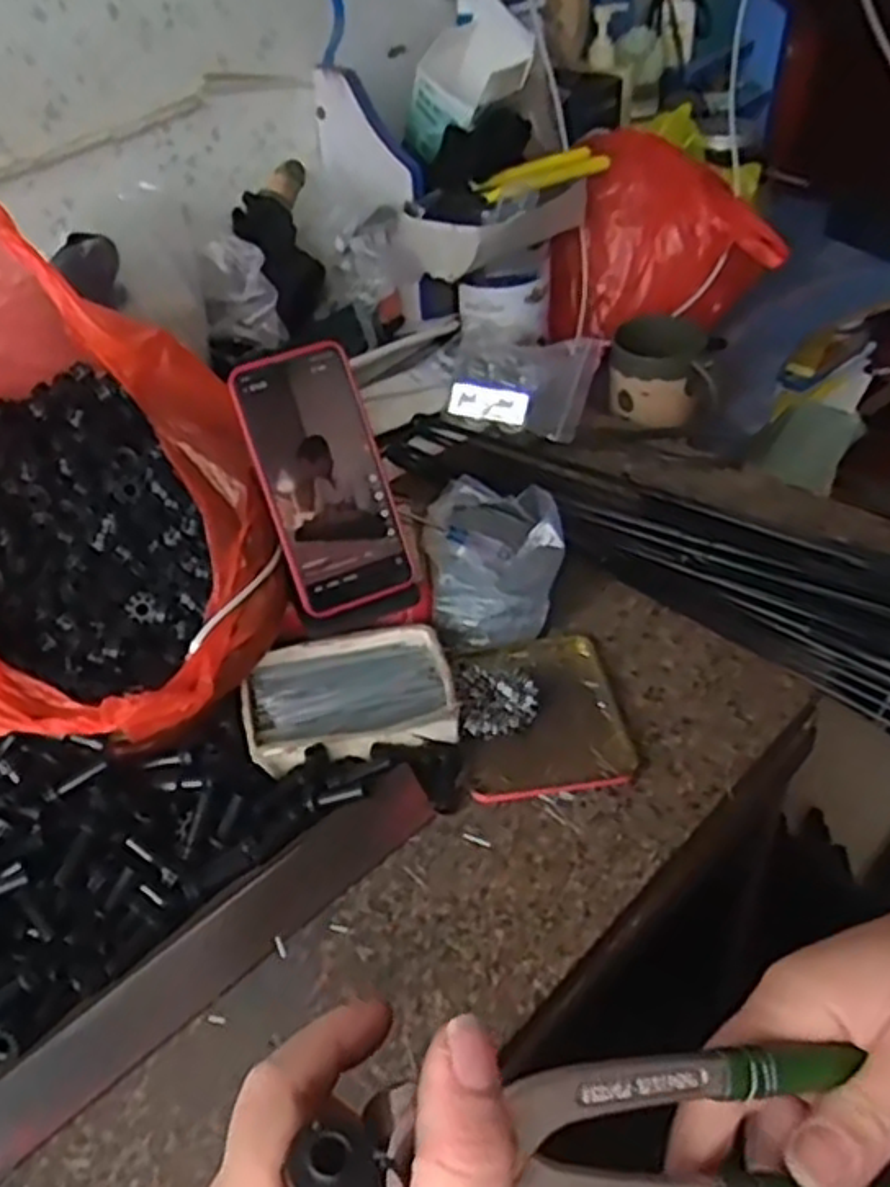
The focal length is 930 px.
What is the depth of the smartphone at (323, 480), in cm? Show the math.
Edges: (284, 351), (366, 606)
Real size across the line of sight ≈ 17.0 cm
Apparent size = √((366 - 284)² + (606 - 351)²) = 268 px
Distance from the camera = focal length · real size / apparent size = 930 · 17.0 / 268 = 59.0 cm
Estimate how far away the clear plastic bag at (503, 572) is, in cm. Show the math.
Edges: (470, 477), (470, 648)
Real size across the line of sight ≈ 12.0 cm
Apparent size = 648 - 477 = 171 px
Distance from the camera = focal length · real size / apparent size = 930 · 12.0 / 171 = 65.3 cm
